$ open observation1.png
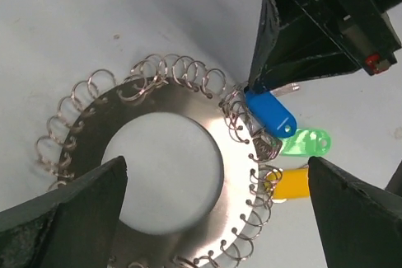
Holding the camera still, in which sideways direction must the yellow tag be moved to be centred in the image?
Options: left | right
left
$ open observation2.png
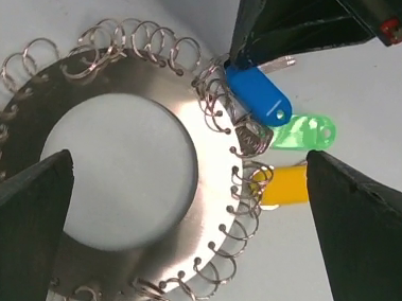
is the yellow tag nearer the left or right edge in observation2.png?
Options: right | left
right
